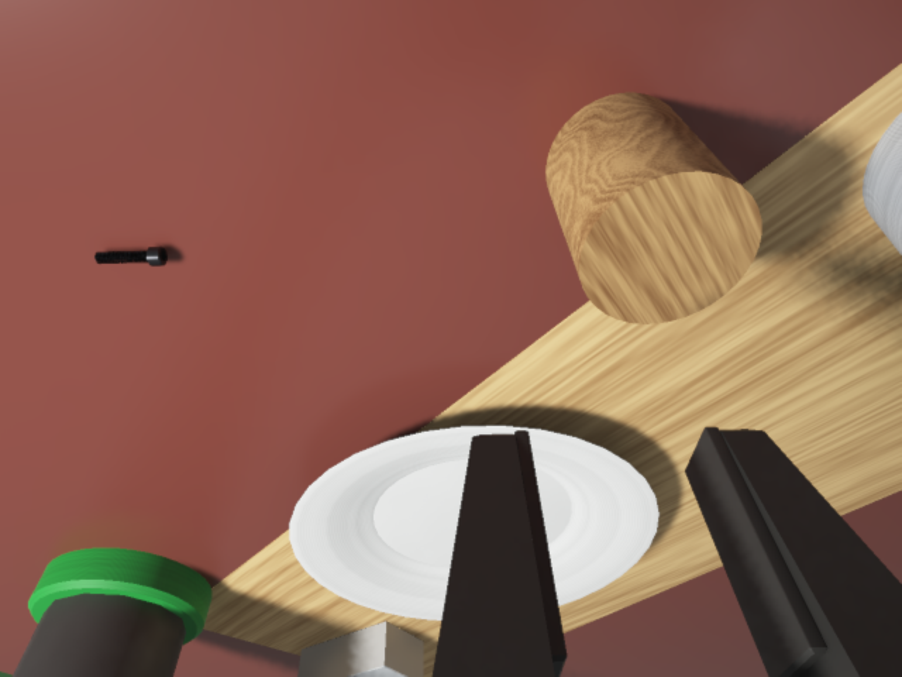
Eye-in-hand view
(1) Which is more near to the fingers, the plate at pixel (x=412, y=511) or the cylinder at pixel (x=649, y=210)?
Solution: the cylinder
(2) Which is more near to the fingers, the bolt at pixel (x=134, y=257) or the surface at (x=751, y=188)?
Solution: the surface at (x=751, y=188)
(3) Which is more near to the fingers, the surface at (x=665, y=652) or the block at pixel (x=365, y=655)?
Solution: the block at pixel (x=365, y=655)
(4) Give the along-axis distance from the fingertip plane to the surface at (x=561, y=447).
Solution: 86 millimeters
